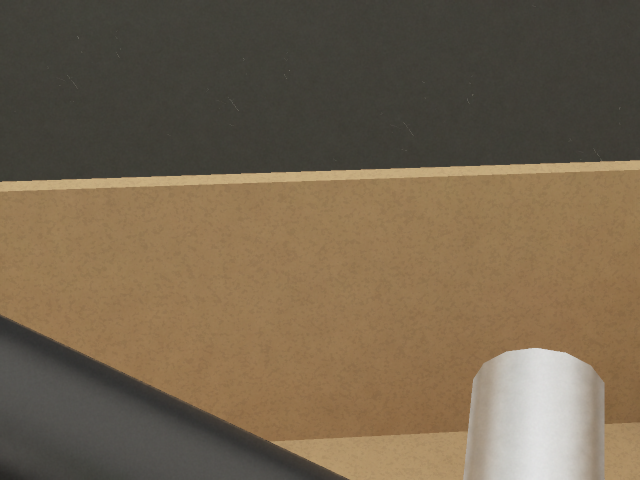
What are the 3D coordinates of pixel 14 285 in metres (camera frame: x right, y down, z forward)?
(-0.067, 0.010, 0.253)

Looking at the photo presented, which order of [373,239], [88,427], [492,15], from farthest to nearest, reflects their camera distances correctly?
1. [492,15]
2. [373,239]
3. [88,427]

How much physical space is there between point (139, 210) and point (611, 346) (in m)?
0.12

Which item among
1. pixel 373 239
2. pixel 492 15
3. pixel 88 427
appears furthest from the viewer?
pixel 492 15

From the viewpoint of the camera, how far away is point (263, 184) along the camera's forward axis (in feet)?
0.81

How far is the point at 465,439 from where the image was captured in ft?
0.93

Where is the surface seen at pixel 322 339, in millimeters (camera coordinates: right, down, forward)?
(1, 23, 268)

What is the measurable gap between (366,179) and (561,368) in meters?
0.06

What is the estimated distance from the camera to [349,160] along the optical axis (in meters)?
0.68

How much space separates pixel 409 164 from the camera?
0.67 metres

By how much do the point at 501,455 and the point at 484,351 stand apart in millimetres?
64

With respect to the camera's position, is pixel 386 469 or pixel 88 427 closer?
pixel 88 427

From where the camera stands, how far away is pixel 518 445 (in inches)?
8.35

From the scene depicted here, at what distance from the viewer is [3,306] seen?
25.6cm

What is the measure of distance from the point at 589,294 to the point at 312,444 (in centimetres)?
7.6

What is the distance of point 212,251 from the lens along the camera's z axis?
0.25m

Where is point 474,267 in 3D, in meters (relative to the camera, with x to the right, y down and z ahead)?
(0.035, 0.006, 0.262)

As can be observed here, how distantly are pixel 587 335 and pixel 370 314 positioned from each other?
5.3 centimetres

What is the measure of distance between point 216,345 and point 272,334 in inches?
0.52

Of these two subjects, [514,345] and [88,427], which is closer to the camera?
[88,427]

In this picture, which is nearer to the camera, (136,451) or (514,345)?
(136,451)

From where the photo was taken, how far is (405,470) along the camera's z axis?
0.900 feet

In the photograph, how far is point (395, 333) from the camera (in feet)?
0.88
